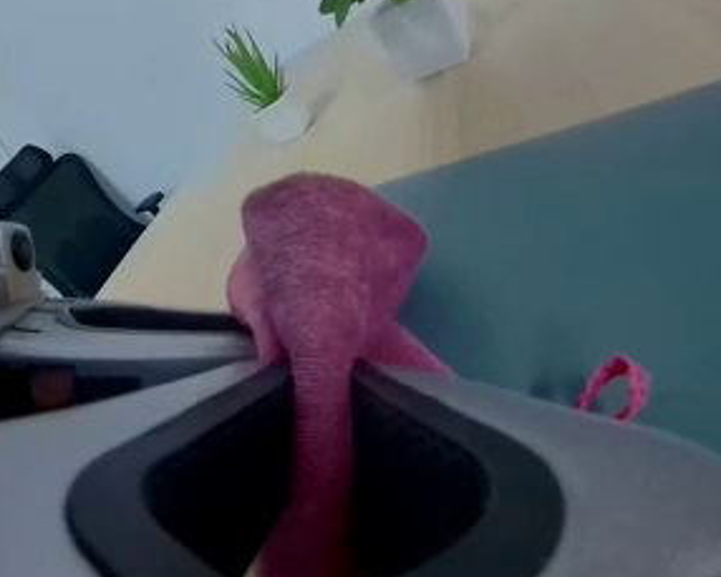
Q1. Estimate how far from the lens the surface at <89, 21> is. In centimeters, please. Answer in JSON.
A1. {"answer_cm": 85.8}

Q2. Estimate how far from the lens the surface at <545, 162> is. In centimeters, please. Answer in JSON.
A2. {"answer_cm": 14.5}

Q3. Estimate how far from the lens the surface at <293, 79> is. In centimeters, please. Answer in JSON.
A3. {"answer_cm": 59.8}

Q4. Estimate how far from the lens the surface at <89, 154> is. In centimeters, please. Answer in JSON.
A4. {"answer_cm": 140.1}

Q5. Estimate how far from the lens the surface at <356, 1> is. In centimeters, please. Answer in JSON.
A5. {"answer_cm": 22.7}

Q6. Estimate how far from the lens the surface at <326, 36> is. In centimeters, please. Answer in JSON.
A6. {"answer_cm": 74.3}

